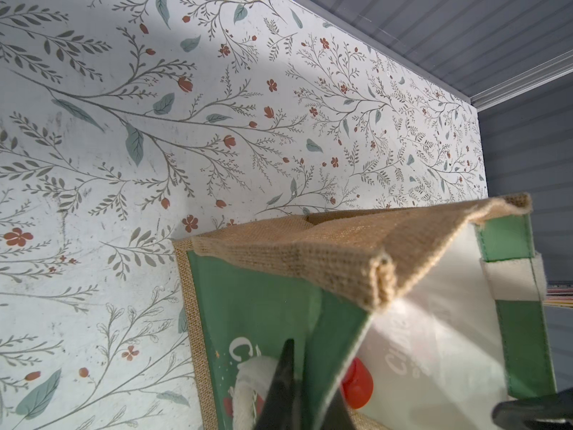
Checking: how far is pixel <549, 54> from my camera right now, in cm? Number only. 54.4
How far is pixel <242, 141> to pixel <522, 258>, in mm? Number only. 298
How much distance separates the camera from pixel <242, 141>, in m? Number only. 0.318
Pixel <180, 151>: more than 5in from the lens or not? yes
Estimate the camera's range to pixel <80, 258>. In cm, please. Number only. 22.9
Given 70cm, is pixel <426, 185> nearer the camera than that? yes
